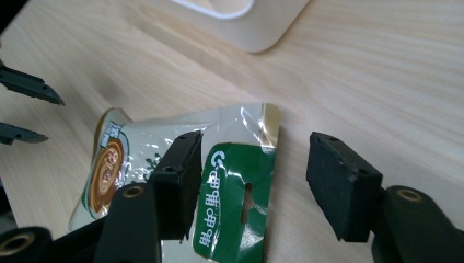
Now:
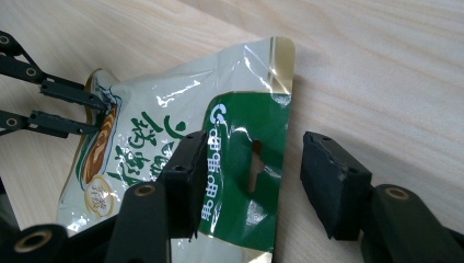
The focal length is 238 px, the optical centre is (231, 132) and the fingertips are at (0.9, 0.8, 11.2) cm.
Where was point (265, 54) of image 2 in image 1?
[257, 115]
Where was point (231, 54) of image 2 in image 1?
[230, 111]
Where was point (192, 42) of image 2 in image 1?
[195, 93]
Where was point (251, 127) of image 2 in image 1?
[244, 172]
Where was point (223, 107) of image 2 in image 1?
[223, 154]
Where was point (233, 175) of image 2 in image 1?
[229, 209]
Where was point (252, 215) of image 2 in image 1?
[244, 241]
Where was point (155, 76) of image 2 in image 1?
[165, 120]
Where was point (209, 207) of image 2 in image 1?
[209, 235]
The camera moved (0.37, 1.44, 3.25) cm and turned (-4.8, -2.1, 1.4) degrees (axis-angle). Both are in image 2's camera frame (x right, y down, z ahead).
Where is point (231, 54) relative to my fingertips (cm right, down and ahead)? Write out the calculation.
Match in image 1: (230, 111)
Lens distortion: small
Corrected for the turn = (230, 111) rotated by (4.8, 2.1, -1.4) degrees = (238, 91)
Disparity in y = 91 - 54 = 37 px
Pixels from centre = 91 - 132 = -41 px
Depth = (focal length × move down - pixels from centre × move ahead) / disparity = (238 × 1.44 - (-41) × 3.25) / 37 = (342.72 - (-133.25)) / 37 = 475.97 / 37 = 12.9 cm
Right of the camera = (x - centre x) × depth / focal length = (231 - 231) × 12.9 / 238 = 0.0 cm
Down from the camera = (y - centre y) × depth / focal length = (54 - 132) × 12.9 / 238 = -4.2 cm
Offset = (right, down, depth) - fingertips = (0.0, -4.2, 12.9) - (0.9, 0.8, 11.2) = (-0.9, -5.0, 1.7) cm
Would the fingertips close on that exact spot? no
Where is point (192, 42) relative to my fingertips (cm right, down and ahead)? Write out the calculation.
Match in image 1: (195, 93)
Lens distortion: small
Corrected for the turn = (195, 93) rotated by (4.8, 2.1, -1.4) degrees = (202, 73)
Disparity in y = 73 - 42 = 31 px
Pixels from centre = 73 - 132 = -59 px
Depth = (focal length × move down - pixels from centre × move ahead) / disparity = (238 × 1.44 - (-59) × 3.25) / 31 = (342.72 - (-191.75)) / 31 = 534.47 / 31 = 17.2 cm
Right of the camera = (x - centre x) × depth / focal length = (192 - 231) × 17.2 / 238 = -2.8 cm
Down from the camera = (y - centre y) × depth / focal length = (42 - 132) × 17.2 / 238 = -6.5 cm
Offset = (right, down, depth) - fingertips = (-2.8, -6.5, 17.2) - (0.9, 0.8, 11.2) = (-3.7, -7.3, 6.0) cm
Would the fingertips close on that exact spot? no
